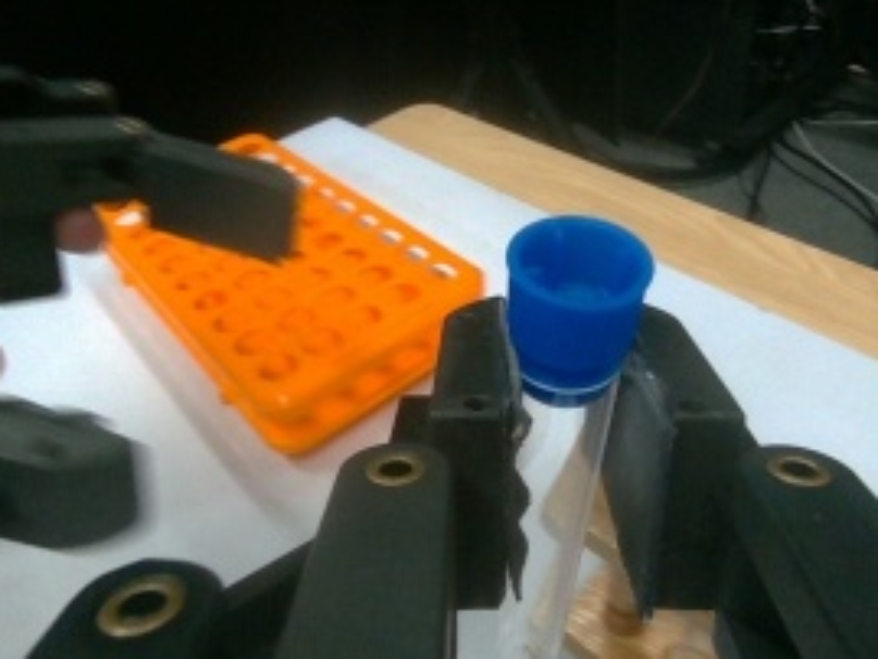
If the hand sits mid-frame, which side of it, right or left, has less room to spare because of the orange rack at (305,331)? Left
Should a planner that only sees the right half of the picture be able to grasp the orange rack at (305,331)? No
